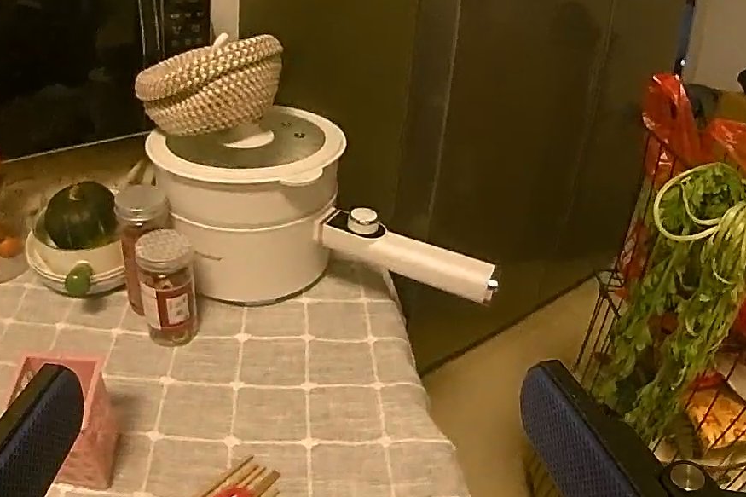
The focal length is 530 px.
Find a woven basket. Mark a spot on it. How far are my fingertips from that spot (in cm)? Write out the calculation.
Where the fingertips would meet: at (309, 361), depth ≈ 12.9 cm
Woven basket: at (213, 88), depth ≈ 53.2 cm
Ahead = object depth - fingertip depth = 53.2 - 12.9 = 40.3 cm
Right of the fingertips ≈ -9.6 cm
Down from the fingertips ≈ -17.1 cm
Total distance = √(ahead² + right² + down²) = √(40.3² + (-9.6)² + (-17.1)²) = 44.8 cm
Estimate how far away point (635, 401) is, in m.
0.354
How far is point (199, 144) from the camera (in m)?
0.585
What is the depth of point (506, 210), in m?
0.803
